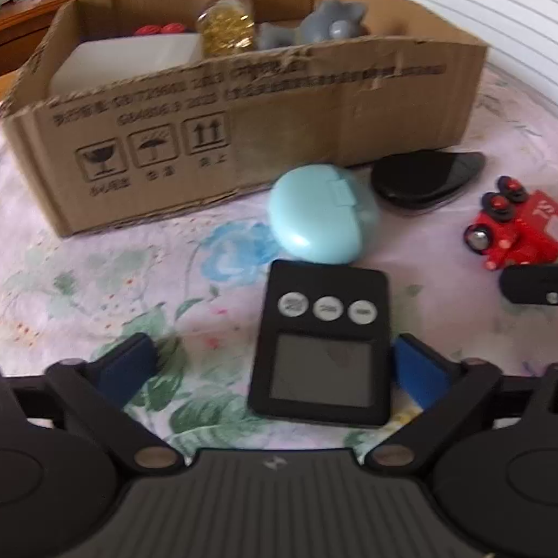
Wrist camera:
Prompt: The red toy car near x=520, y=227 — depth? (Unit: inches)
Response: ~6.4in

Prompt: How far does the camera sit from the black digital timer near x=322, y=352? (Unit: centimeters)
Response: ~14.4cm

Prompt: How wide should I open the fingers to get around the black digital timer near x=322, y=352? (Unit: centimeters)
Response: ~5.0cm

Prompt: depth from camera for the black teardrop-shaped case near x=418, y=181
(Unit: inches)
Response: ~8.1in

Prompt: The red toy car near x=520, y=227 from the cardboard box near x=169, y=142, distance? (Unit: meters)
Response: ~0.165m

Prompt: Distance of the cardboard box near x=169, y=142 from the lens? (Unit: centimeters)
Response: ~16.7cm

